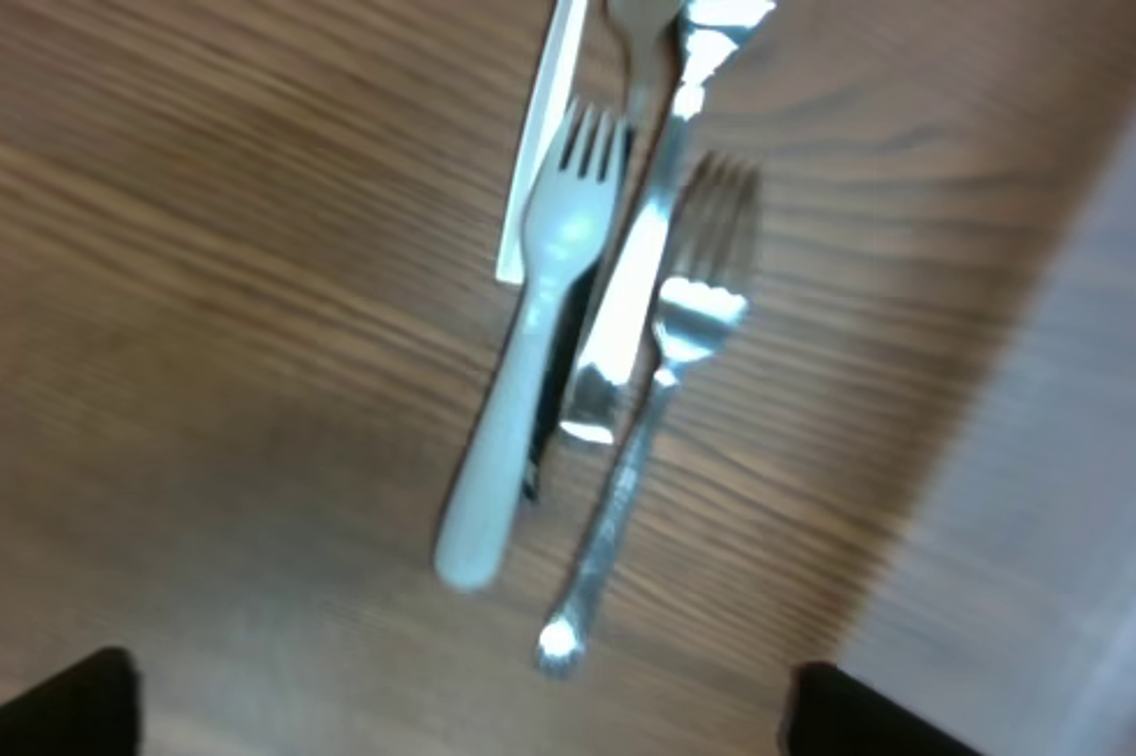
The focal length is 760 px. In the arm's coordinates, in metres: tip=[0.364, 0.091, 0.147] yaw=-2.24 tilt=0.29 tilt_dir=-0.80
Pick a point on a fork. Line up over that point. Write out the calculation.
Fork: at (576, 186)
Where the gripper would land: (446, 444)
Offset right in the image ≈ 0.039 m
Offset up in the image ≈ 0.082 m
Image right, in the arm's axes = (cos(yaw), sin(yaw)) = (cos(-2.24), sin(-2.24)) = (-0.620, -0.784)
Image up, in the arm's axes = (-sin(yaw), cos(yaw)) = (0.784, -0.620)
Move = offset right · image right + offset up · image up = 0.039 · (-0.620, -0.784) + 0.082 · (0.784, -0.620) = (0.040, -0.081) m
Target = tip + move = (0.364, 0.091) + (0.040, -0.081) = (0.404, 0.010) m
Length of the move = √(0.040² + (-0.081)²) = 0.090 m
Already lined up (within 0.02 m)? 0.090 ≥ 0.02, so no
